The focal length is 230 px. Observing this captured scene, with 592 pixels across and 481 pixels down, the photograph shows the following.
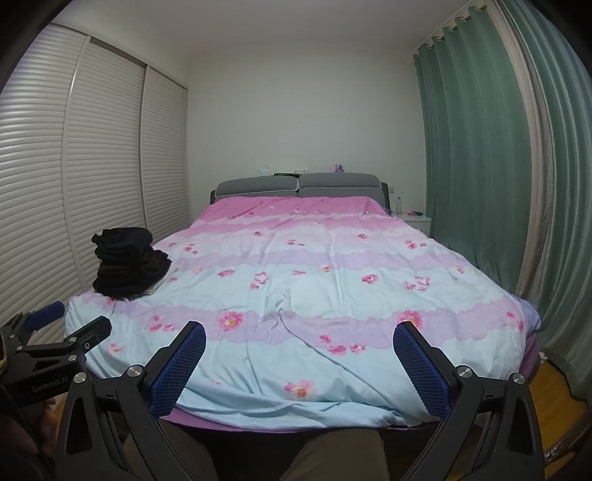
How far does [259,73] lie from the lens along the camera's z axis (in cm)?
206.0

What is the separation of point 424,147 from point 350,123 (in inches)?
37.57

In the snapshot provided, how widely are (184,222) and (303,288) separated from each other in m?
2.281

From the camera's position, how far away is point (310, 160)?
2405 millimetres

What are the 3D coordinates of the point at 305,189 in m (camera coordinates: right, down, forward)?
(0.074, -0.659, 2.261)

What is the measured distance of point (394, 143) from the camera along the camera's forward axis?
2.259 m

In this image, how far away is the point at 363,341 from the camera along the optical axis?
0.490m

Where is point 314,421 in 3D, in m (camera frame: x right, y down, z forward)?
(0.026, 0.268, 0.289)

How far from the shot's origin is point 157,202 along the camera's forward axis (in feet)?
6.188

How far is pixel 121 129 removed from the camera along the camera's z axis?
1219mm

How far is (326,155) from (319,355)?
2350 millimetres

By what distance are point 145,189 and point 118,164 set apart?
432mm

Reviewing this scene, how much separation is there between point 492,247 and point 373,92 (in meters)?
2.102

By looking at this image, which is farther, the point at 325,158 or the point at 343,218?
the point at 325,158

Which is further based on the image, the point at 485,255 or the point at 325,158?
the point at 325,158

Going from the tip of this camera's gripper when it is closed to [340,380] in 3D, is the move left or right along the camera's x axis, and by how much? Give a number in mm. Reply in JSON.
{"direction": "right", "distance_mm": 81}

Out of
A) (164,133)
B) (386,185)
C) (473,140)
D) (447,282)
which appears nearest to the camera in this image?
(447,282)

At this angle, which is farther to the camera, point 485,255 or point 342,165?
point 342,165

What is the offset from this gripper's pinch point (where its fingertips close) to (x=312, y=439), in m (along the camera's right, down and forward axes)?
(0.021, 0.273, 0.155)

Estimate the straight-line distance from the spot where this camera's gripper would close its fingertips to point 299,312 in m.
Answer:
0.502

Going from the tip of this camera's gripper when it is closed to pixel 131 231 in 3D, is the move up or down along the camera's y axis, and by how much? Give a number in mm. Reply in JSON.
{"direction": "up", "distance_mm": 124}

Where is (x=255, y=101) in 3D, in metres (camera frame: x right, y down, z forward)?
(-0.502, -1.769, 2.186)

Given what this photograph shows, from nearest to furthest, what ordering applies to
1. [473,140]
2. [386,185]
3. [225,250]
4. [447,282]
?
[447,282]
[225,250]
[473,140]
[386,185]

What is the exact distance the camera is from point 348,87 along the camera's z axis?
2087mm

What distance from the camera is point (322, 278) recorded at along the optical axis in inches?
29.45

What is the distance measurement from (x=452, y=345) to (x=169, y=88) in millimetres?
3031

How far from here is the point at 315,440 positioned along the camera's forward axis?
0.917 feet
